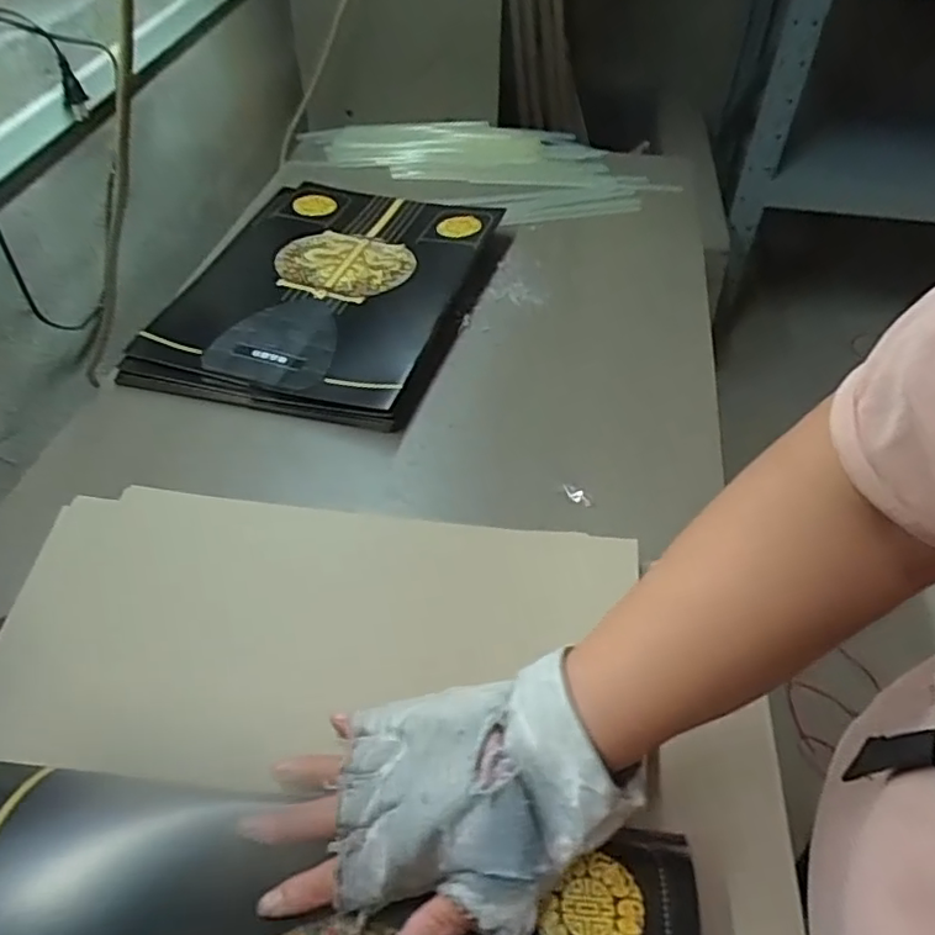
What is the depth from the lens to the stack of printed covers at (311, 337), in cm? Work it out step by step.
Edge pixels: (118, 382), (502, 211)
True span across the line of sight ≈ 46.4 cm
Span in pixels = sqrt((502 - 118)^2 + (382 - 211)^2) = 420 px
Focal length ≈ 710 px
Depth = focal length * true span / span in pixels = 710 * 46.4 / 420 = 78.4 cm
